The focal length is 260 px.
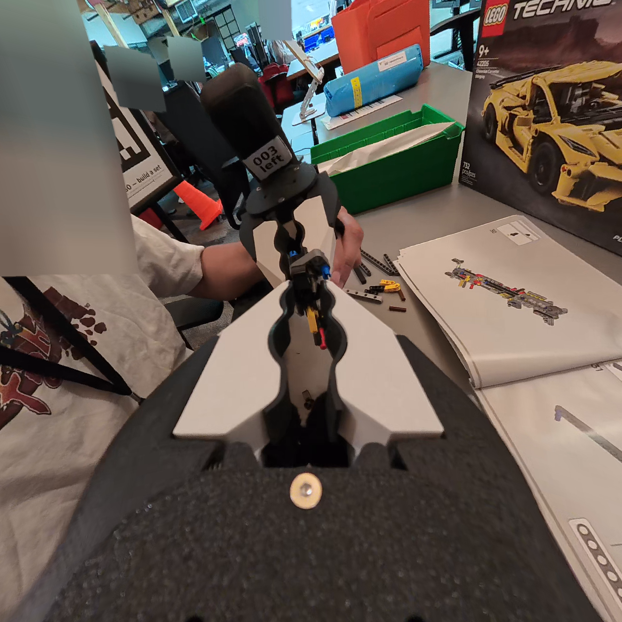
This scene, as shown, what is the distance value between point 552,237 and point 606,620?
0.403 metres

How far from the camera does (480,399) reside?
0.891 ft

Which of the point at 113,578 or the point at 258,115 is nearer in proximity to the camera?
the point at 113,578

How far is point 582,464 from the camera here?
218 mm

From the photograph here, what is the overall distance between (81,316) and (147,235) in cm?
14.7

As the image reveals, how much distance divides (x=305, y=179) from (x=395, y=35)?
1327mm

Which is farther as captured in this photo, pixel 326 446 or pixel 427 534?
pixel 326 446

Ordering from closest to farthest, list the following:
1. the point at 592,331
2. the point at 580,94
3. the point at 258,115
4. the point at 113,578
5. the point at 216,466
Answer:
the point at 113,578 → the point at 216,466 → the point at 258,115 → the point at 592,331 → the point at 580,94

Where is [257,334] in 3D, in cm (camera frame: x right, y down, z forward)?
(-1.9, 0.9, 9.5)

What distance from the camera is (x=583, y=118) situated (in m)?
0.302

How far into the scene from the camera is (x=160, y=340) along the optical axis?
0.430 metres

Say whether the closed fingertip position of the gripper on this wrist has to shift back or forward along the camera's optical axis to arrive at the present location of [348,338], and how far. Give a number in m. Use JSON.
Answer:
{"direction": "back", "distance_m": 0.059}

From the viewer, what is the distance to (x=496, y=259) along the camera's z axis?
0.379 metres

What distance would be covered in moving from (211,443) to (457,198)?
59.4 centimetres

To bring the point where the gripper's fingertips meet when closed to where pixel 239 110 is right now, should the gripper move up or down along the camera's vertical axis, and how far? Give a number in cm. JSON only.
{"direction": "up", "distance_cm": 13.2}

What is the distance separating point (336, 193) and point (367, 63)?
1.327 meters

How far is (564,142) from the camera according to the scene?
1.081 feet

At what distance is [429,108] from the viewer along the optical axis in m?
0.573

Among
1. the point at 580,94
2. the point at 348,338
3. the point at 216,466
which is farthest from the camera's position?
the point at 580,94

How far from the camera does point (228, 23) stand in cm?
461.1

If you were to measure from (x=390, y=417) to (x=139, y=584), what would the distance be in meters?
0.056

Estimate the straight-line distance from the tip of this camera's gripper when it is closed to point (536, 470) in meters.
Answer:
0.257

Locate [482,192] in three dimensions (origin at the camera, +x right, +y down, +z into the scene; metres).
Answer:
(0.319, -0.220, 0.485)

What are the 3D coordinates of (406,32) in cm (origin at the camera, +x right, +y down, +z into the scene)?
(38.3, -111.3, 104.4)

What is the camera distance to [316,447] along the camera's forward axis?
0.964 ft

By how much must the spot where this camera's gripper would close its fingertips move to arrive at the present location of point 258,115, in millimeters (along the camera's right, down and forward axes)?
(-39, -134, 47)

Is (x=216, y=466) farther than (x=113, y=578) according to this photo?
Yes
